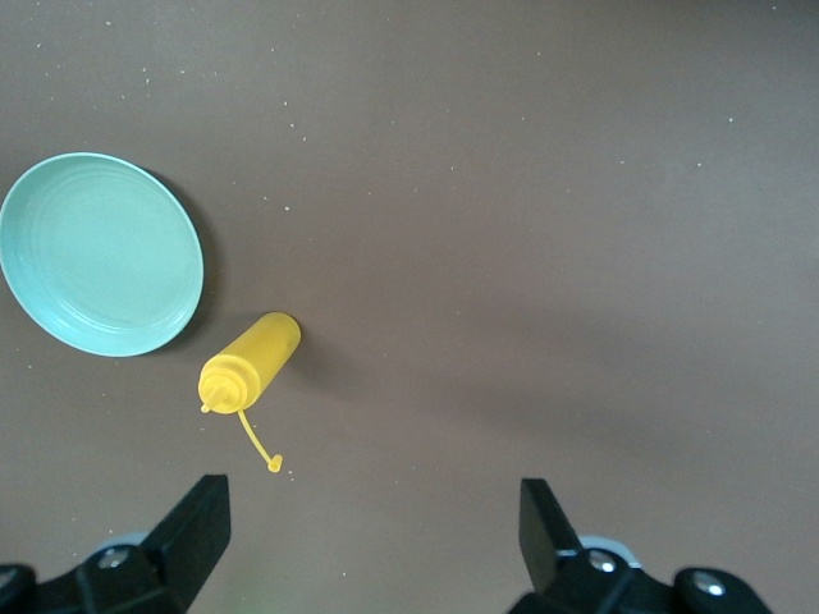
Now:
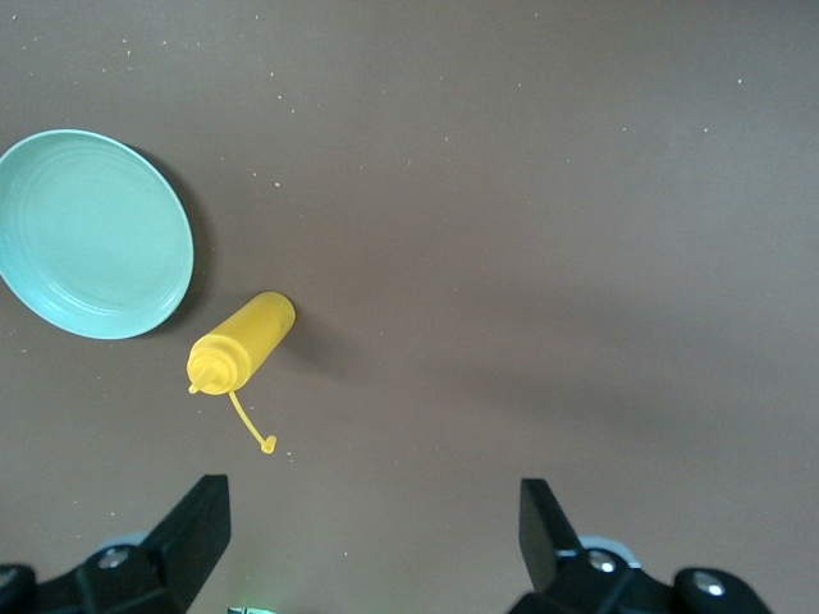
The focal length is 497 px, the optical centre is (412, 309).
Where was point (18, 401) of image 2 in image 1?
[21, 416]
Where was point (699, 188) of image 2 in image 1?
[693, 219]
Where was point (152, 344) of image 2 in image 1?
[158, 362]
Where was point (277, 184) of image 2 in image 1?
[286, 208]
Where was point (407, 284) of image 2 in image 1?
[411, 307]
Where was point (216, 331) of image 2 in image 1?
[227, 351]
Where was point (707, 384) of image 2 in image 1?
[701, 408]
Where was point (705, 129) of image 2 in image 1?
[699, 164]
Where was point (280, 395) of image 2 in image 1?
[284, 414]
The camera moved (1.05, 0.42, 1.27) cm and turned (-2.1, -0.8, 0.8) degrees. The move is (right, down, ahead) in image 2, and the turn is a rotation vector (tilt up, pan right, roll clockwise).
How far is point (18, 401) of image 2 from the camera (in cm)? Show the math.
Match in image 1: (21, 416)
Lens distortion: small
Corrected for the turn = (21, 416) rotated by (2.1, 0.8, -0.8) degrees = (36, 401)
Shift in x = 36 − 18 = 18 px
Pixels from centre = 36 − 412 = -376 px
Depth = (focal length × move right − pixels from centre × move ahead) / shift = (497 × 1.05 − (-376) × 1.27) / 18 = (521.85 − (-477.52)) / 18 = 999.37 / 18 = 55.5 cm
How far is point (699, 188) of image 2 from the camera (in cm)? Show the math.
Match in image 1: (693, 219)
Lens distortion: small
Corrected for the turn = (693, 219) rotated by (2.1, 0.8, -0.8) degrees = (703, 195)
Shift in y = 195 − 188 = 7 px, too small to triangulate
Depth by eye ≈ 45.6 cm
